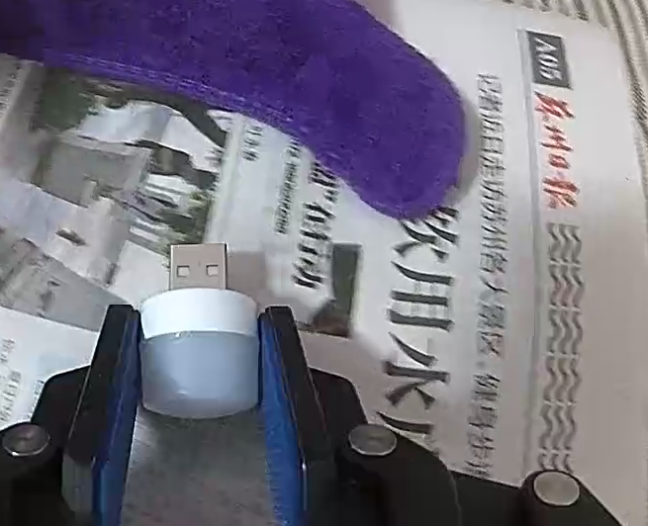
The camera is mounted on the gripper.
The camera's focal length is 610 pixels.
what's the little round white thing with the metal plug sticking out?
it looks like a small usb light.
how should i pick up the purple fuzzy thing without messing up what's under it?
pinch the soft fabric and lift it straight up so the paper below doesn't drag or tear.
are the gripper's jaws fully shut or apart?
they're apart, with a gap between the two blue-lined jaws.
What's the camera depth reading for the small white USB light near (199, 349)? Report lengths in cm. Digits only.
10.4
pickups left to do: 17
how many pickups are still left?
17 pickups
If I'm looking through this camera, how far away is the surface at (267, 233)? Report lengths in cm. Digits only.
13.9
